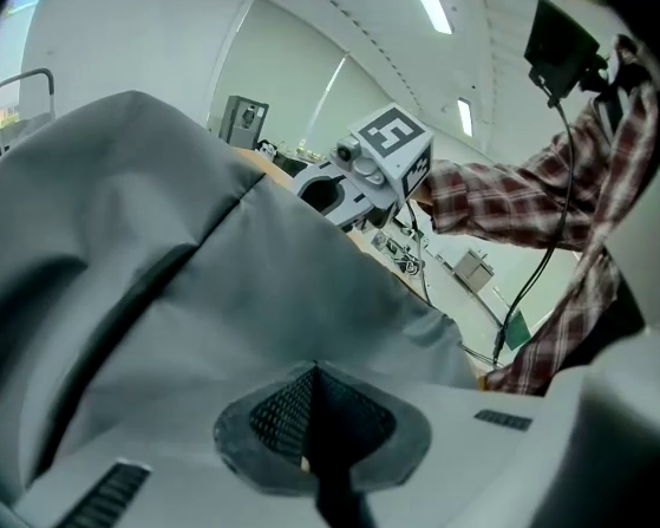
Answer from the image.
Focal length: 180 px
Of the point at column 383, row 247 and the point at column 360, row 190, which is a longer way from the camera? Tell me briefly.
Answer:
The point at column 383, row 247 lies farther out.
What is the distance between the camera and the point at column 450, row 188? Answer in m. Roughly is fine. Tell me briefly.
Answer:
Maybe 0.2 m.
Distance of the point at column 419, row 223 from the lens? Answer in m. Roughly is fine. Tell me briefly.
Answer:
It's about 4.2 m away.
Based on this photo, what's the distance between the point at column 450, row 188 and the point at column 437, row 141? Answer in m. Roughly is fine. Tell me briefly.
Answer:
They're about 5.4 m apart.
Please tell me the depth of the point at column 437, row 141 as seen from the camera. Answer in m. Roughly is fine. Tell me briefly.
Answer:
I'd say 3.8 m.
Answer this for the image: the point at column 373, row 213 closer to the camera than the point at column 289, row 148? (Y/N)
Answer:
Y
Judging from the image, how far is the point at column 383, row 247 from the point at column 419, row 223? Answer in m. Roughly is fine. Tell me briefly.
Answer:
Around 2.3 m.
